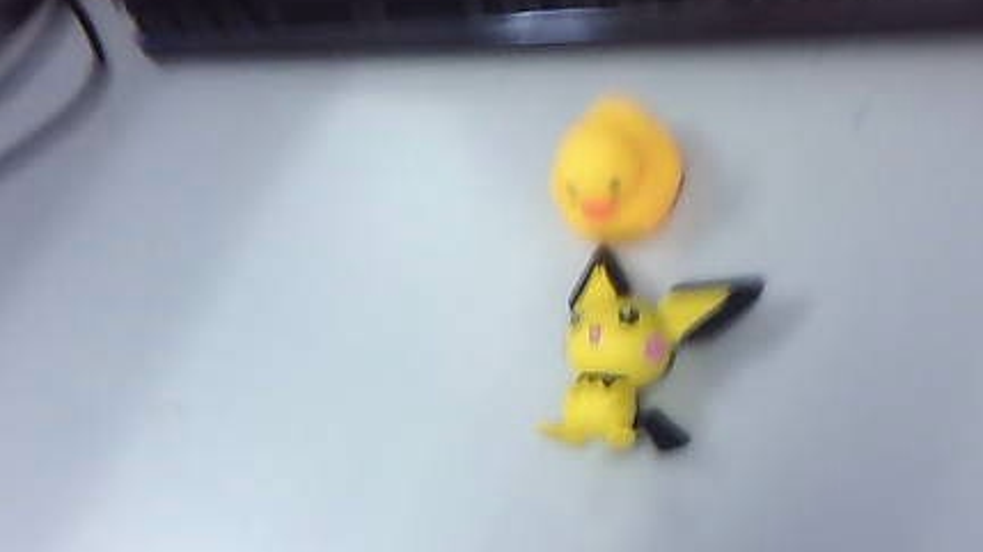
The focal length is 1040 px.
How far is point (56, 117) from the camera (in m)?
0.50
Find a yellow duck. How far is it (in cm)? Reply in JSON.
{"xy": [619, 166], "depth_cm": 31.7}
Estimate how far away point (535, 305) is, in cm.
35.7
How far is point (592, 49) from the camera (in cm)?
39.4
